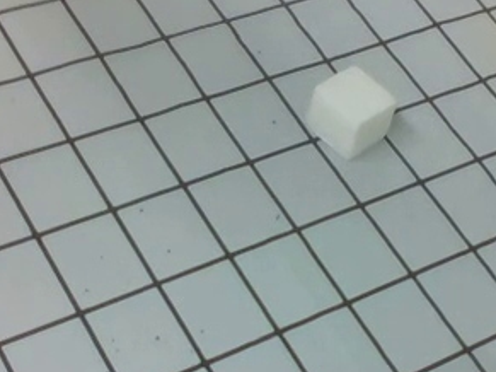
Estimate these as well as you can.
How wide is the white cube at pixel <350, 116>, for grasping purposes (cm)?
Around 4.1 cm.

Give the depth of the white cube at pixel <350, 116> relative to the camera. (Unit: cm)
Around 50.1 cm.

